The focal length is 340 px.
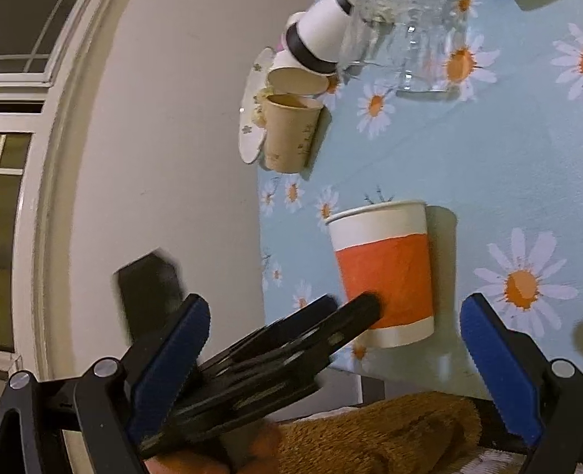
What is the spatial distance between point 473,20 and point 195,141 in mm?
805

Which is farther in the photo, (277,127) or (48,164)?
(48,164)

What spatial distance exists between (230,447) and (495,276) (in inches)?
7.60

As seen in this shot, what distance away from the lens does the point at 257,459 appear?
0.611ft

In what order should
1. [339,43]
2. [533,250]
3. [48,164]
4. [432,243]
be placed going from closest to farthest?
1. [533,250]
2. [432,243]
3. [339,43]
4. [48,164]

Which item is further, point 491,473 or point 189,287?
point 189,287

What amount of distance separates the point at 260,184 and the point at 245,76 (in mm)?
544

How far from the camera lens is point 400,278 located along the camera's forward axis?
20.2 cm

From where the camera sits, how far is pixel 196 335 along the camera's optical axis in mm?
106

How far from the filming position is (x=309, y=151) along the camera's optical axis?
42.4 cm

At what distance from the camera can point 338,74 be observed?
359 millimetres

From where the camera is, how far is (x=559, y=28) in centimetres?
11.9

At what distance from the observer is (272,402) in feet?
0.49

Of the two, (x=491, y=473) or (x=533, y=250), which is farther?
(x=491, y=473)

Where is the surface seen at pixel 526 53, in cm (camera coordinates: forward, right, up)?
(14.5, 13.7, 10.8)

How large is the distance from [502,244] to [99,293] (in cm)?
81.0

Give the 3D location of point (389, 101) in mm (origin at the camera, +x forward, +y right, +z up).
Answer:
(276, 85, 119)

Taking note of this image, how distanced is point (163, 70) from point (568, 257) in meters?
1.03

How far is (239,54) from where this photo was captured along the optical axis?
3.203ft

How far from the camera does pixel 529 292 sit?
15.5 cm

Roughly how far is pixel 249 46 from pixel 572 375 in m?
1.16

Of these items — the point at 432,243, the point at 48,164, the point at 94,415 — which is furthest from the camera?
the point at 48,164

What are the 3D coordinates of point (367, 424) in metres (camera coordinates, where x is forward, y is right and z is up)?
(0.430, 0.101, -0.272)
